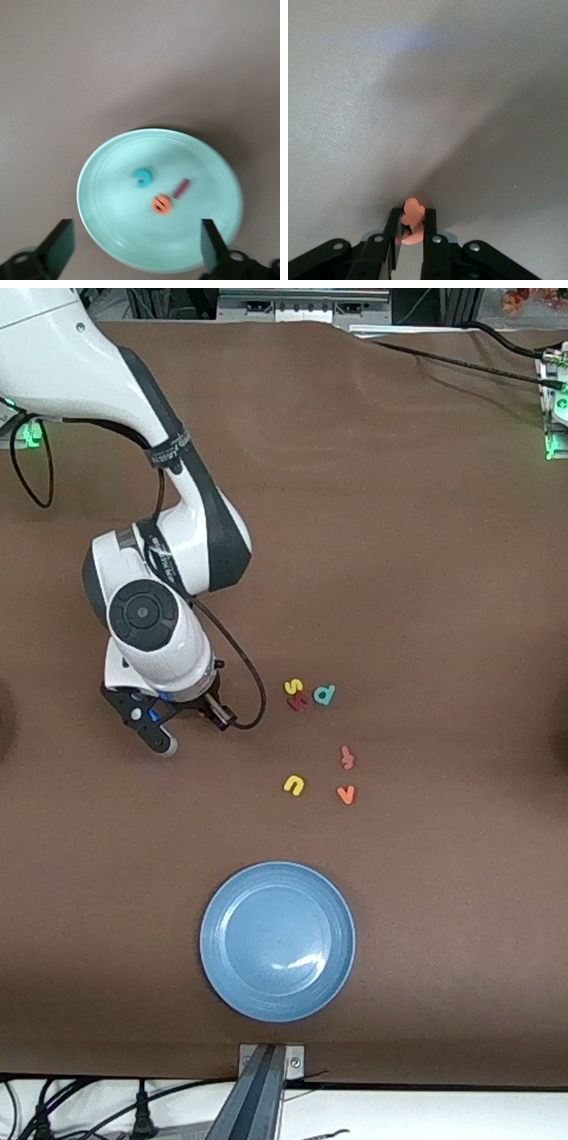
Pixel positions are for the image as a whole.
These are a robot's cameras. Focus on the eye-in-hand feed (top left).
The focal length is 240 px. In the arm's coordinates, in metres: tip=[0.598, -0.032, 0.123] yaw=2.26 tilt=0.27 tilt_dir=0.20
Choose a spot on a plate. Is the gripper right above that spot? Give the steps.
Plate: pixel (108, 225)
Where the gripper would land: (157, 155)
Gap right in the picture ≈ -0.066 m
Gap up in the picture ≈ -0.100 m
Picture right, in the arm's axes = (cos(yaw), sin(yaw)) = (cos(2.26), sin(2.26)) = (-0.636, 0.772)
Picture up, in the arm's axes = (-sin(yaw), cos(yaw)) = (-0.772, -0.636)
Move = gap right × picture right + gap up × picture up = -0.066 × (-0.636, 0.772) + (-0.100) × (-0.772, -0.636) = (0.119, 0.013) m
New position = tip + move = (0.598, -0.032) + (0.119, 0.013) = (0.717, -0.019) m
Length of the move = √(0.119² + 0.013²) = 0.120 m
Lined up (within 0.02 m)? 0.120 ≥ 0.02, so no
